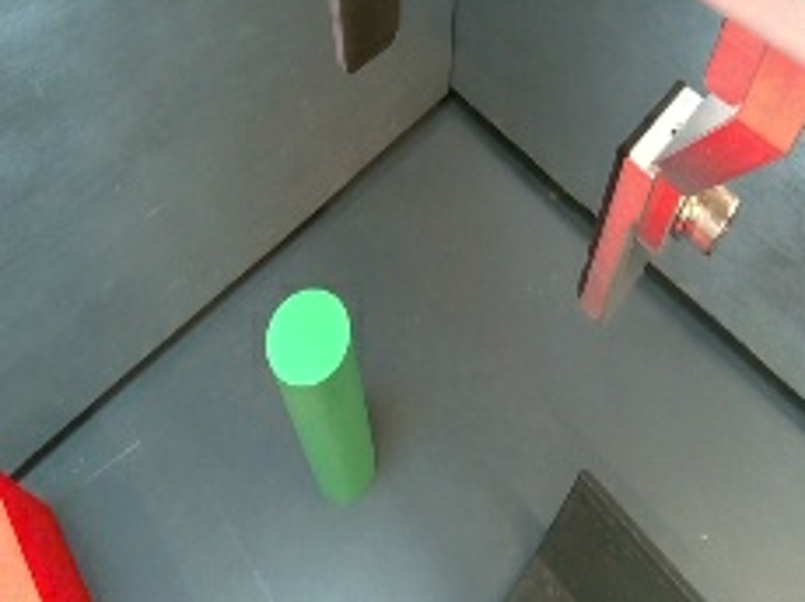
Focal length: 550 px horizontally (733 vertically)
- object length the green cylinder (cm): 10.0
